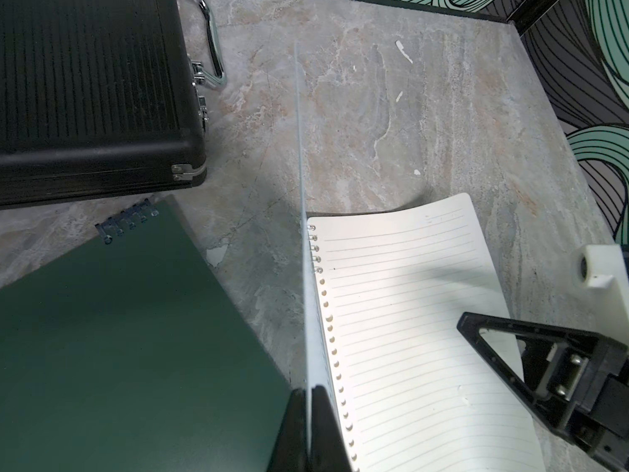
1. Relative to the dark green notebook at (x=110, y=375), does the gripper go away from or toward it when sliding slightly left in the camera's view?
toward
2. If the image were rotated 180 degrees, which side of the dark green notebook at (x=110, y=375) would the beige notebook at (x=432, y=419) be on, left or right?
left
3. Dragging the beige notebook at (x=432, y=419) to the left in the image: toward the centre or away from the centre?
toward the centre
